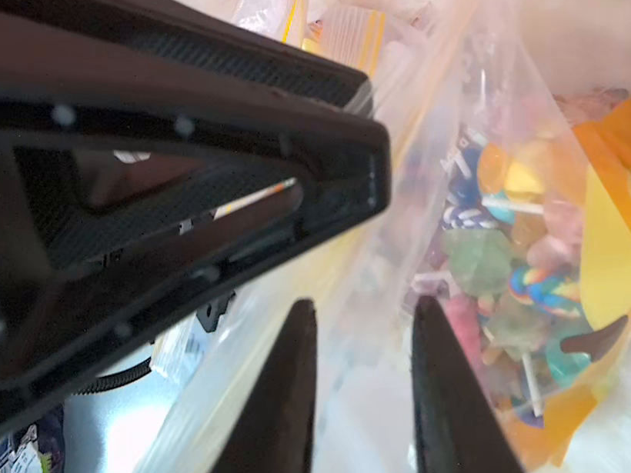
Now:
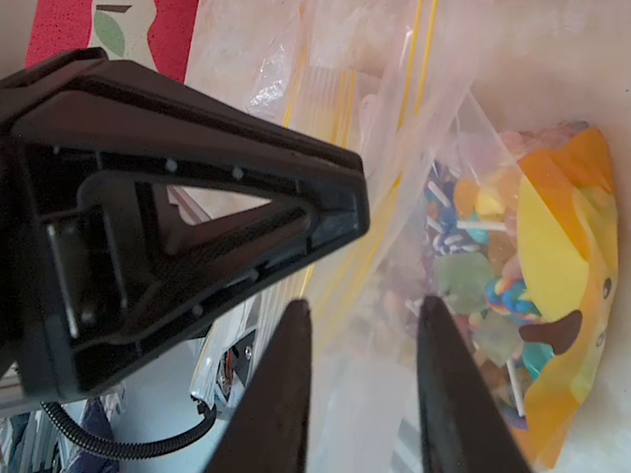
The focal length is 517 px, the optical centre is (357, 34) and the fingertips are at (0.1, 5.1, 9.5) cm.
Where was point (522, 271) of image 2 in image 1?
[571, 271]
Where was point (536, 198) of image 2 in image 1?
[599, 187]
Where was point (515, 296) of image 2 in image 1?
[546, 289]
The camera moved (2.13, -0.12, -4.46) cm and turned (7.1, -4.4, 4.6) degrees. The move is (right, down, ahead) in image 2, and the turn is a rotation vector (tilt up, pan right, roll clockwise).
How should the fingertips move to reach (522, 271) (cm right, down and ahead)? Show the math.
In image 1: (571, 271)
Lens distortion: small
With the camera's turn undone = (571, 271) rotated by (-7.1, 4.4, -4.6) degrees = (659, 343)
Disparity in x = 659 − 522 = 137 px
Pixels from centre = 659 − 357 = 302 px
Depth = (focal length × move right − pixels from centre × move ahead) ÷ disparity = (517 × 2.13 − 302 × (-4.46)) ÷ 137 = (1101.21 − (-1346.92)) ÷ 137 = 2448.13 ÷ 137 = 17.9 cm
Right of the camera ≈ 5.7 cm
Down from the camera ≈ 7.7 cm
From the fingertips = (right, down, depth) − fingertips = (5.7, 7.7, 17.9) − (0.1, 5.1, 9.5) = (5.6, 2.6, 8.4) cm
If I closed now, would that point be between the fingertips? no
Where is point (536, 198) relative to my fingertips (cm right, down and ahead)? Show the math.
In image 1: (599, 187)
Lens distortion: small
With the camera's turn undone = (599, 187) rotated by (-7.1, 4.4, -4.6) degrees = (677, 244)
Disparity in x = 677 − 536 = 141 px
Pixels from centre = 677 − 357 = 320 px
Depth = (focal length × move right − pixels from centre × move ahead) ÷ disparity = (517 × 2.13 − 320 × (-4.46)) ÷ 141 = (1101.21 − (-1427.2)) ÷ 141 = 2528.41 ÷ 141 = 17.9 cm
Right of the camera ≈ 6.2 cm
Down from the camera ≈ 5.3 cm
From the fingertips = (right, down, depth) − fingertips = (6.2, 5.3, 17.9) − (0.1, 5.1, 9.5) = (6.1, 0.2, 8.4) cm
If I closed now, would that point be between the fingertips? no
